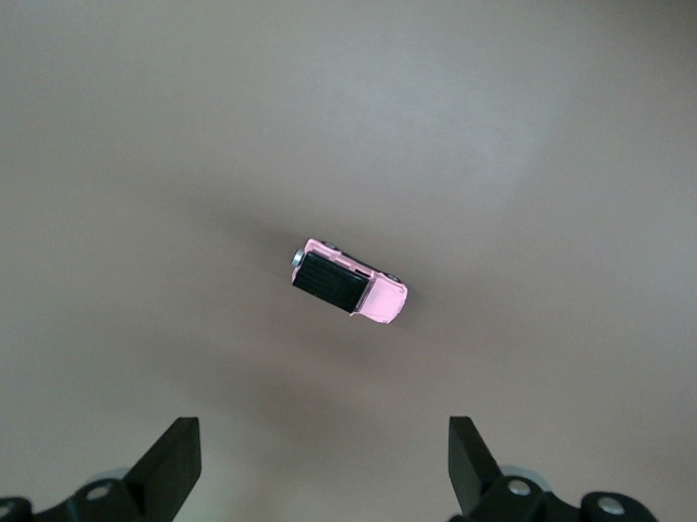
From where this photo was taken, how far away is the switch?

I don't see a switch.

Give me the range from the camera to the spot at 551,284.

It's about 48.2 cm away.

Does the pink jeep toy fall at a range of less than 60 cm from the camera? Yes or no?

yes

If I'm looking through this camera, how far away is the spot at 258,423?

Estimated at 53.9 cm.

